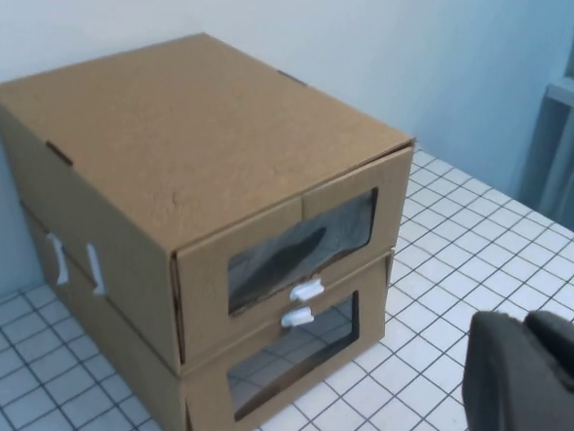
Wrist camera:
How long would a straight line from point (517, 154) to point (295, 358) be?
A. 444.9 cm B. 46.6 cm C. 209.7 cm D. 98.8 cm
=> D
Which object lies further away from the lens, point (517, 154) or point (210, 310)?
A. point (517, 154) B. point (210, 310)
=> A
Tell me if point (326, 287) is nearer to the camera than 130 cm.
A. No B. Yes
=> B
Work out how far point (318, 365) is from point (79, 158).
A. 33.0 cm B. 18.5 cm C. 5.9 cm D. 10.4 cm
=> A
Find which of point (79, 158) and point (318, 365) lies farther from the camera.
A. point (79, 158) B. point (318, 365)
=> B
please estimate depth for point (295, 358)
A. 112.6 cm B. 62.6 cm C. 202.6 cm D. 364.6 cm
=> B
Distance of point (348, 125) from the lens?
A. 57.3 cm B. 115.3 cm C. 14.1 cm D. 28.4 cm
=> A
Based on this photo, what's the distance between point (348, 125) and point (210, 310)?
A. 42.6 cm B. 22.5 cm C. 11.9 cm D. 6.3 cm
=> B
